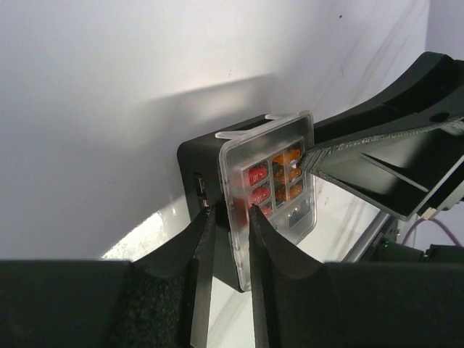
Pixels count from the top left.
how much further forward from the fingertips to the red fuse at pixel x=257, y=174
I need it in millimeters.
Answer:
8 mm
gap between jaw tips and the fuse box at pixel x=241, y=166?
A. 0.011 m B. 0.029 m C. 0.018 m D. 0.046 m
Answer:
B
